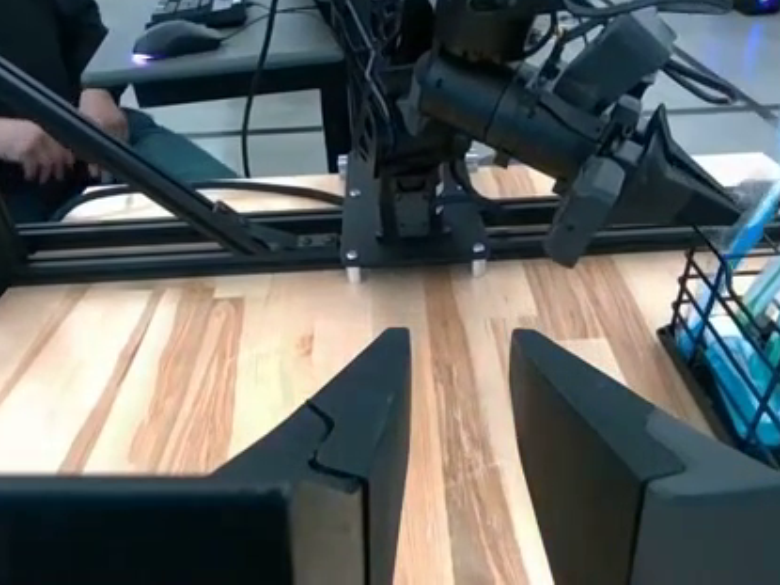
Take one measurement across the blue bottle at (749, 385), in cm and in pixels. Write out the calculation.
Actual span ≈ 8.8 cm
Edges: (721, 316), (774, 447)
Apparent span = √((774 − 721)² + (447 − 316)²) = 141 px
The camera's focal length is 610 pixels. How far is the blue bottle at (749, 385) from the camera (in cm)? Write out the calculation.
Distance = focal length × actual span / apparent span = 610 × 8.8 / 141 = 38.1 cm
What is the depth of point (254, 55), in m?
0.848
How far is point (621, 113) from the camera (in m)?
0.349
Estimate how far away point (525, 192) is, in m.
0.629
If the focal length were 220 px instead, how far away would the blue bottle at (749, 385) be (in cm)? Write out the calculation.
Distance = focal length × actual span / apparent span = 220 × 8.8 / 141 = 13.7 cm
